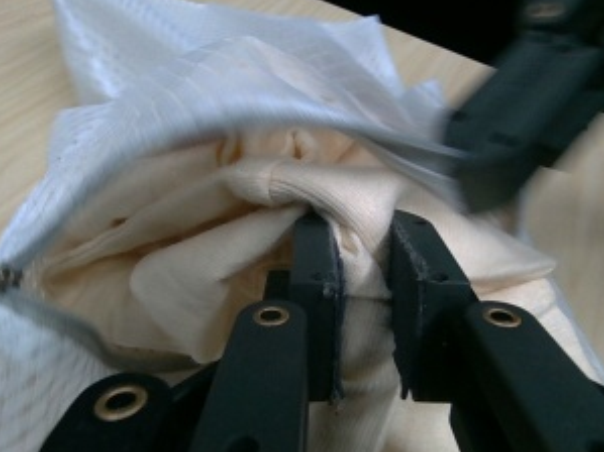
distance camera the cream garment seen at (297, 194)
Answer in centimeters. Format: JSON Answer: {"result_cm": 10.5}
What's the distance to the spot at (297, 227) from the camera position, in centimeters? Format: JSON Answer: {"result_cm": 9.9}
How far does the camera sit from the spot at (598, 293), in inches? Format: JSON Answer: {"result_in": 9.3}
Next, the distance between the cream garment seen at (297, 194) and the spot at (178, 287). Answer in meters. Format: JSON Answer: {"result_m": 0.044}
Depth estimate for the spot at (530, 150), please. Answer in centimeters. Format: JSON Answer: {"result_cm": 9.2}
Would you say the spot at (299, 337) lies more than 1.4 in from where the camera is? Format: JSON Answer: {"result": true}
